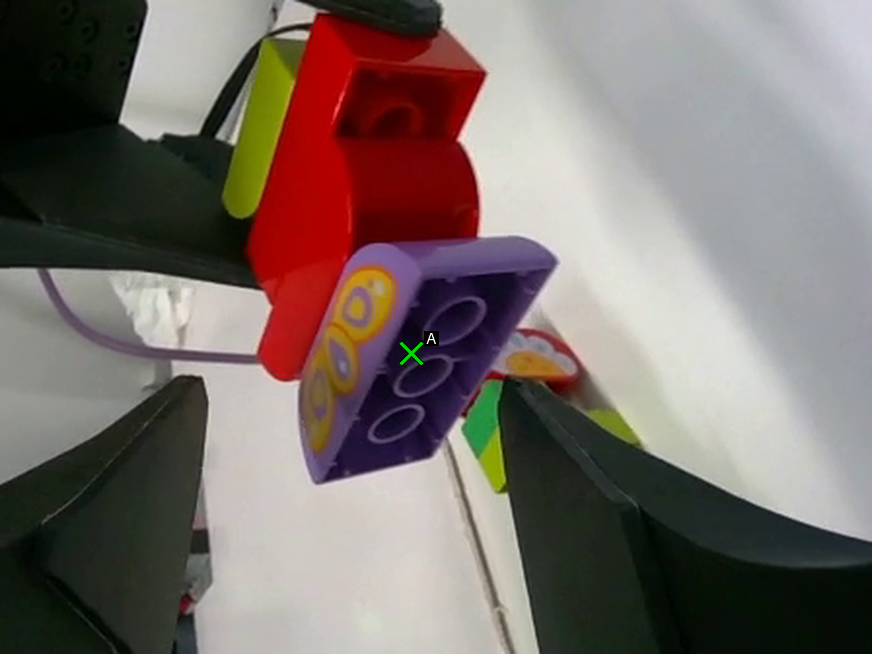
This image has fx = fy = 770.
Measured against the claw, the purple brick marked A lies right.
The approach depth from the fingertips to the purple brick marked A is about 0.6 cm.
